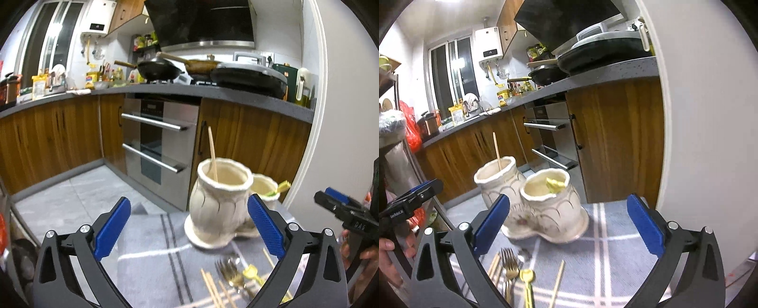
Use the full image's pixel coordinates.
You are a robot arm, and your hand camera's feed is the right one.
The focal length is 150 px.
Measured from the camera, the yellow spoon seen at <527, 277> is 17.1 cm away.
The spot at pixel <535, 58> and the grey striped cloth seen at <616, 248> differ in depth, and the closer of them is the grey striped cloth seen at <616, 248>.
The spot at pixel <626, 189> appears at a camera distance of 46.9 cm.
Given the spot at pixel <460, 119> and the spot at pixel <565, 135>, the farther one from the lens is the spot at pixel <460, 119>.
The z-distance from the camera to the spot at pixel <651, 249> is 6.1 cm.
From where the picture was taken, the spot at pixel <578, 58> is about 34.8 cm away.
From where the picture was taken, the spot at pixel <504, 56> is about 155.0 cm away.
